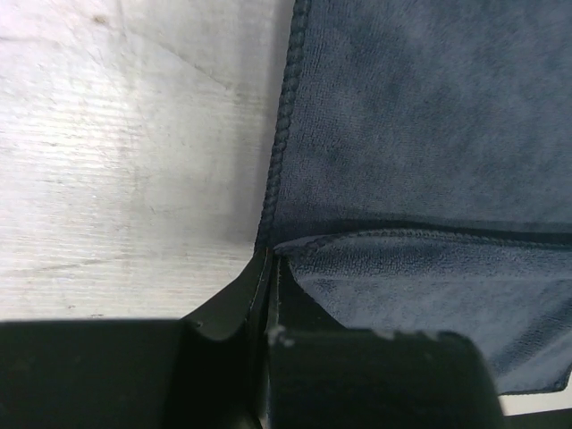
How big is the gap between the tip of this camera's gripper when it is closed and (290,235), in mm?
24

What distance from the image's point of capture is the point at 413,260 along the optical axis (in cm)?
18.7

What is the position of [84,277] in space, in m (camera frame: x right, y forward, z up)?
(-0.090, 0.158, -0.027)

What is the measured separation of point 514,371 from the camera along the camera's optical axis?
0.278 m

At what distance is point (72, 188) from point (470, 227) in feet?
0.646

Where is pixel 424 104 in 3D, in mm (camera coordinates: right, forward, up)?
(61, 152, 50)

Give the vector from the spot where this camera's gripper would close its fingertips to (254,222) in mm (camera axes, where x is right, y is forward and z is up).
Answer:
(-9, 13, 15)

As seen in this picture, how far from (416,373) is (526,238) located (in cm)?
22.4

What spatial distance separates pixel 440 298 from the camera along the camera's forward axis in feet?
0.706

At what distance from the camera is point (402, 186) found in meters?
0.172

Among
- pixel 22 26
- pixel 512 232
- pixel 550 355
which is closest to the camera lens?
pixel 22 26

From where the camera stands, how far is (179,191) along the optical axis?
0.481 ft

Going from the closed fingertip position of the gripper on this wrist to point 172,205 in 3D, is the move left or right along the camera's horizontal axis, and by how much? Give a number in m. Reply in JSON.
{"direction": "left", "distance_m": 0.042}

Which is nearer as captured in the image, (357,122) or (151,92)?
(151,92)

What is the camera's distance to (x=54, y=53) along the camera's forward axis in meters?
0.113

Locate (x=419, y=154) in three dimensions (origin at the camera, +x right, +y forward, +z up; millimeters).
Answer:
(63, 164, 30)

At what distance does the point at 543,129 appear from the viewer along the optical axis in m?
0.170

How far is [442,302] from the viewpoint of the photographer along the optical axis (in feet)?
0.716

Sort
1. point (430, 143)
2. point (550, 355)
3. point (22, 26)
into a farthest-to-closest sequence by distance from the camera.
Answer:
point (550, 355), point (430, 143), point (22, 26)

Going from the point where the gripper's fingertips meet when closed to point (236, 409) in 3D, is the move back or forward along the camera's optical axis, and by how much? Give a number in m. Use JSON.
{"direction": "back", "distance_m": 0.085}

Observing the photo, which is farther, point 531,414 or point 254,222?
point 531,414

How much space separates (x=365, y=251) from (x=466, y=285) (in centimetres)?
8.1

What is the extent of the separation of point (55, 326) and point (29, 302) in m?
0.158

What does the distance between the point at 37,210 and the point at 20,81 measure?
0.049 meters

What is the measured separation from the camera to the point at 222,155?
14.3 centimetres

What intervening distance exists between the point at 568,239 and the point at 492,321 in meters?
0.071

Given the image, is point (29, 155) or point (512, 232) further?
point (512, 232)
